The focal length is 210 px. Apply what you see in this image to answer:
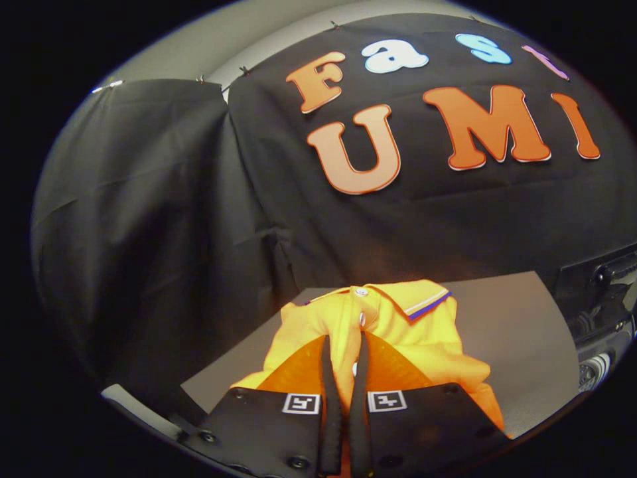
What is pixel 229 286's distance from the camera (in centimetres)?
71.5

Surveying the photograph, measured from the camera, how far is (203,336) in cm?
59.4

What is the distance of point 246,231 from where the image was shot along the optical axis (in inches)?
31.04

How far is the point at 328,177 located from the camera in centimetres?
75.8

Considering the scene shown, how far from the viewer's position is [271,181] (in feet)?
2.710

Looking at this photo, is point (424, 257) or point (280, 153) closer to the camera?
point (424, 257)

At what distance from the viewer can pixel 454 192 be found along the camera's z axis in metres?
0.548

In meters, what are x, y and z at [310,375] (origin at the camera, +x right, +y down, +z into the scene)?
(-0.007, 0.078, 0.086)

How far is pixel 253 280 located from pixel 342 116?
29.95 inches

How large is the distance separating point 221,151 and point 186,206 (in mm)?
303

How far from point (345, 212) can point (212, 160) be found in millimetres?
577

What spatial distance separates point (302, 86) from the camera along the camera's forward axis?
0.649 m

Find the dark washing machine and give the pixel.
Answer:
[604, 299]

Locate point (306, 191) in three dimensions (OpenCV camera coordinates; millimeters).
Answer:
(-49, -214, 825)

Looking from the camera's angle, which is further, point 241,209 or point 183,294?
point 241,209

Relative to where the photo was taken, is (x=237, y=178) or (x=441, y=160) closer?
(x=441, y=160)

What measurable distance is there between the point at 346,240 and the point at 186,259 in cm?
59.7

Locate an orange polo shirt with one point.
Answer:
(405, 318)

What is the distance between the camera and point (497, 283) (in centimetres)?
23.2

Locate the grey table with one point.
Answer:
(511, 318)
